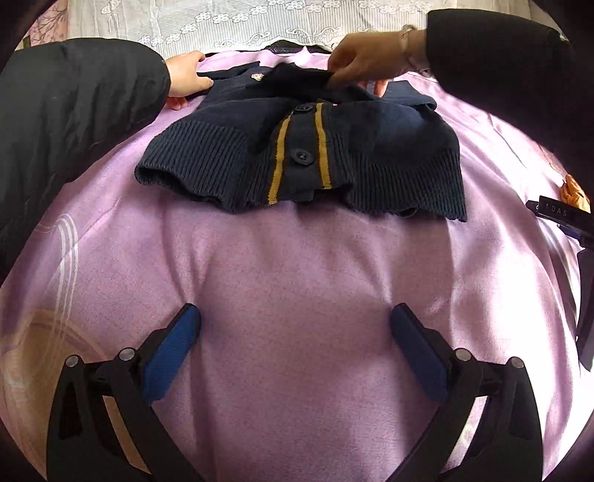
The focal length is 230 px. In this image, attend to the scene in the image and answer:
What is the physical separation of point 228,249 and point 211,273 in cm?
1.6

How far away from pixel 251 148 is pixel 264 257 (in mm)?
84

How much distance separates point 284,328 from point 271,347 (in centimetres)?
1.0

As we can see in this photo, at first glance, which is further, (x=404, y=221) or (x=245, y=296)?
(x=404, y=221)

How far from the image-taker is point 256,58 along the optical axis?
41.7 centimetres

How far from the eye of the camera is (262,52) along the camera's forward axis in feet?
1.467

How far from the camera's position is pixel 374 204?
132 mm

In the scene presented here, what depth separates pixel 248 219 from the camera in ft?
0.425

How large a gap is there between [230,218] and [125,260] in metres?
0.070

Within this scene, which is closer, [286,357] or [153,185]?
[286,357]

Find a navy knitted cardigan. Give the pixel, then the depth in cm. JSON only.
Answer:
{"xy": [304, 148], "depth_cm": 13.9}

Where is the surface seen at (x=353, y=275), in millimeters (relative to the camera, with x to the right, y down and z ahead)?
(29, 16, 110)

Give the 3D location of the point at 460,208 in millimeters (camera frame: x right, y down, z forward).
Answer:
(112, -23, 124)

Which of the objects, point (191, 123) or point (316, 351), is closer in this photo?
point (316, 351)

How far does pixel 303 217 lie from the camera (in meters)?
0.130

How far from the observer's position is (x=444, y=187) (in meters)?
0.129

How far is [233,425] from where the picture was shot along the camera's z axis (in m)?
0.072

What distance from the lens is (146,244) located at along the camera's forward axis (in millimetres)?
115
